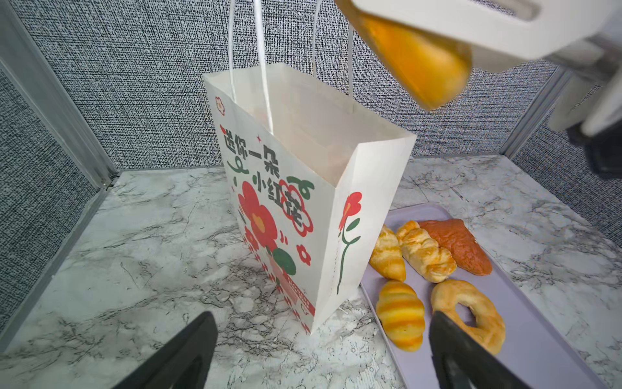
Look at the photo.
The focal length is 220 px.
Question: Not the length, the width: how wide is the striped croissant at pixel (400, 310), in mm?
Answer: 64 mm

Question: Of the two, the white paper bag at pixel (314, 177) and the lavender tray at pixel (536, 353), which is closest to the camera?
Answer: The white paper bag, I think.

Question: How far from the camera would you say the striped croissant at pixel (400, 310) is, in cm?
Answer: 30.3 cm, roughly.

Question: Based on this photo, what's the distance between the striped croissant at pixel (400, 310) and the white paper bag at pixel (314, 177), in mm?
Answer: I'd say 251 mm.

